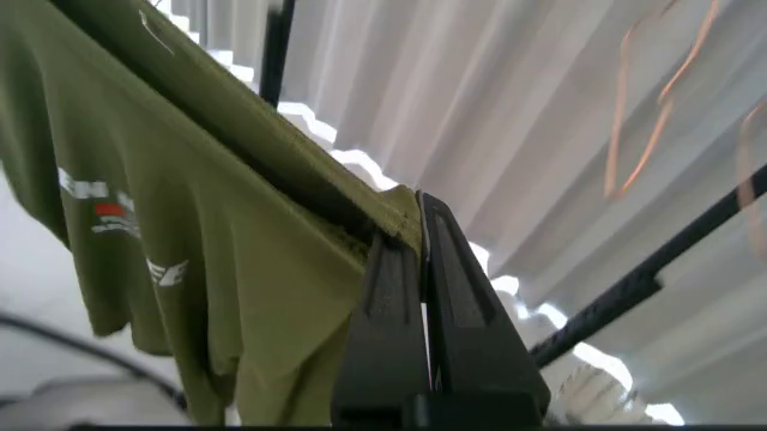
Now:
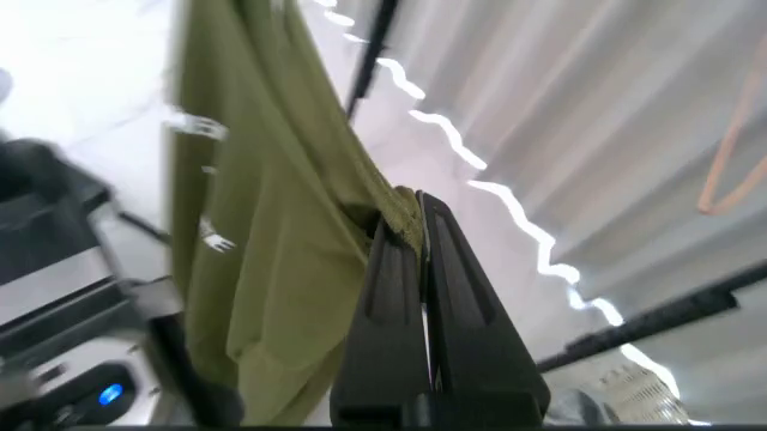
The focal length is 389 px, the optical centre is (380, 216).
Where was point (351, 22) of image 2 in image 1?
[254, 74]
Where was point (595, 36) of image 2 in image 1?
[484, 58]
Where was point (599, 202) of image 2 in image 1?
[522, 211]
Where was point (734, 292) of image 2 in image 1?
[658, 273]
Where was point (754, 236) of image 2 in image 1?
[659, 218]
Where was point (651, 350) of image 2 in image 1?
[601, 343]
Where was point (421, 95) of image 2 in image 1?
[334, 132]
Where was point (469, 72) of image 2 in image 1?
[377, 107]
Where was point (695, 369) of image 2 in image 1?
[643, 355]
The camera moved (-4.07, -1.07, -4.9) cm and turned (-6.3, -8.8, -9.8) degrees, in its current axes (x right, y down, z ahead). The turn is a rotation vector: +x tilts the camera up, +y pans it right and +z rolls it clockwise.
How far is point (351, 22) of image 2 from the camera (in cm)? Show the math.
Match in image 1: (254, 74)
Lens distortion: small
With the camera's turn undone = (254, 74) rotated by (6.3, 8.8, 9.8) degrees = (342, 14)
Shift in x = 342 - 351 = -9 px, too small to triangulate
Depth by eye: about 182.1 cm
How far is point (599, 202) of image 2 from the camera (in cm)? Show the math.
Match in image 1: (522, 211)
Lens distortion: small
With the camera's turn undone = (522, 211) rotated by (6.3, 8.8, 9.8) degrees = (597, 198)
Shift in y = 198 - 202 = -4 px, too small to triangulate
Depth by eye: about 124.7 cm
